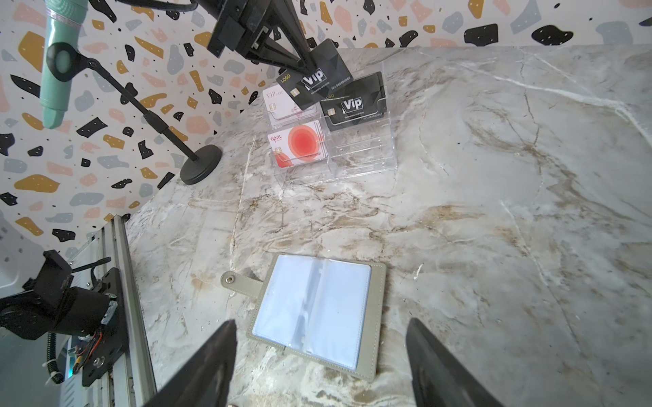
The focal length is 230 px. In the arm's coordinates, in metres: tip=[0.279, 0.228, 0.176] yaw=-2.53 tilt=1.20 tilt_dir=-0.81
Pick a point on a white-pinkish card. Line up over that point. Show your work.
White-pinkish card: pixel (284, 112)
Where the gripper would land: (386, 376)
Error right in the image ≈ -0.093 m
Error up in the image ≈ 0.327 m
Image right, in the arm's axes = (cos(yaw), sin(yaw)) = (cos(-2.53), sin(-2.53)) = (-0.819, -0.574)
Image up, in the arm's axes = (-sin(yaw), cos(yaw)) = (0.574, -0.819)
Move = error right × image right + error up × image up = -0.093 × (-0.819, -0.574) + 0.327 × (0.574, -0.819) = (0.264, -0.214) m
Goal = tip + move = (0.279, 0.228) + (0.264, -0.214) = (0.543, 0.014) m
Distance to move = √(0.264² + (-0.214)²) = 0.340 m
Lined up before moving (within 0.02 m)? 0.340 ≥ 0.02, so no
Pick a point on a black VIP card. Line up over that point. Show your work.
Black VIP card: pixel (309, 89)
Where the gripper would land: (386, 376)
Error right in the image ≈ -0.026 m
Error up in the image ≈ 0.264 m
Image right, in the arm's axes = (cos(yaw), sin(yaw)) = (cos(-2.53), sin(-2.53)) = (-0.819, -0.574)
Image up, in the arm's axes = (-sin(yaw), cos(yaw)) = (0.574, -0.819)
Move = error right × image right + error up × image up = -0.026 × (-0.819, -0.574) + 0.264 × (0.574, -0.819) = (0.173, -0.201) m
Goal = tip + move = (0.279, 0.228) + (0.173, -0.201) = (0.452, 0.027) m
Distance to move = √(0.173² + (-0.201)²) = 0.265 m
Lined up before moving (within 0.02 m)? 0.265 ≥ 0.02, so no
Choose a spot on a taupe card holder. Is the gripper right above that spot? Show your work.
Taupe card holder: pixel (238, 283)
Where the gripper would land: (386, 376)
Error right in the image ≈ -0.192 m
Error up in the image ≈ 0.109 m
Image right, in the arm's axes = (cos(yaw), sin(yaw)) = (cos(-2.53), sin(-2.53)) = (-0.819, -0.574)
Image up, in the arm's axes = (-sin(yaw), cos(yaw)) = (0.574, -0.819)
Move = error right × image right + error up × image up = -0.192 × (-0.819, -0.574) + 0.109 × (0.574, -0.819) = (0.220, 0.021) m
Goal = tip + move = (0.279, 0.228) + (0.220, 0.021) = (0.499, 0.249) m
Distance to move = √(0.220² + 0.021²) = 0.221 m
Lined up (within 0.02 m)? 0.221 ≥ 0.02, so no
